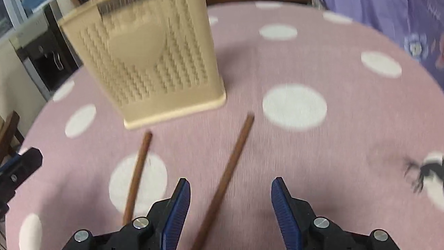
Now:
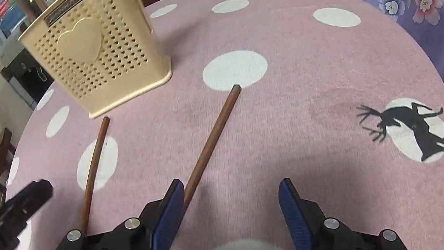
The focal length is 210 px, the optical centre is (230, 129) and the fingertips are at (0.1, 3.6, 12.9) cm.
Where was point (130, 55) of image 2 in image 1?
[189, 68]
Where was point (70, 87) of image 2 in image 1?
[111, 89]
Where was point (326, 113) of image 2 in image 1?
[379, 162]
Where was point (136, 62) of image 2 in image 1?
[195, 77]
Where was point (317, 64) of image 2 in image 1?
[370, 112]
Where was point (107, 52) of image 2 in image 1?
[166, 60]
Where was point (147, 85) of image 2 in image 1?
[199, 104]
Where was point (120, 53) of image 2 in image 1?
[179, 64]
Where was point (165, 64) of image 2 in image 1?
[220, 85]
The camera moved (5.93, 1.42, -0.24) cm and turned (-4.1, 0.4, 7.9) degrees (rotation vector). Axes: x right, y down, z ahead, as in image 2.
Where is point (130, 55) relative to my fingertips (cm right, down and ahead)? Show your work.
In image 1: (189, 68)
Lens distortion: too large to triangulate
Depth ≈ 19.8 cm
Right of the camera ≈ -10.9 cm
Down from the camera ≈ -7.9 cm
From the fingertips = (right, down, depth) - fingertips = (-10.9, -7.9, 19.8) - (0.1, 3.6, 12.9) = (-11.0, -11.5, 6.9) cm
Between the fingers? no
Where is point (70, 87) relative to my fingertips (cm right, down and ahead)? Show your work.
In image 1: (111, 89)
Lens distortion: too large to triangulate
Depth ≈ 19.6 cm
Right of the camera ≈ -19.4 cm
Down from the camera ≈ -5.1 cm
From the fingertips = (right, down, depth) - fingertips = (-19.4, -5.1, 19.6) - (0.1, 3.6, 12.9) = (-19.5, -8.7, 6.7) cm
Between the fingers? no
